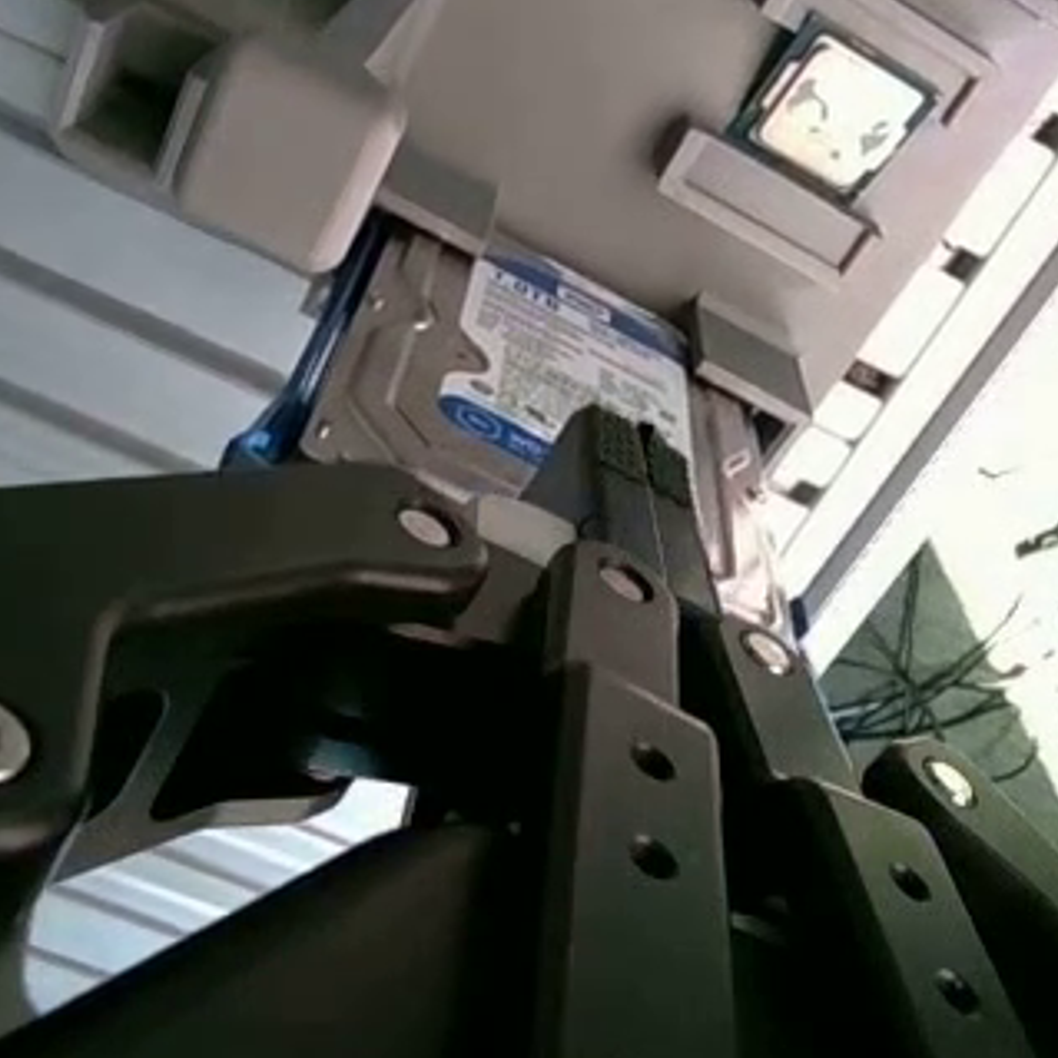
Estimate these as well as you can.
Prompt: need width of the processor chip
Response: 0.035m

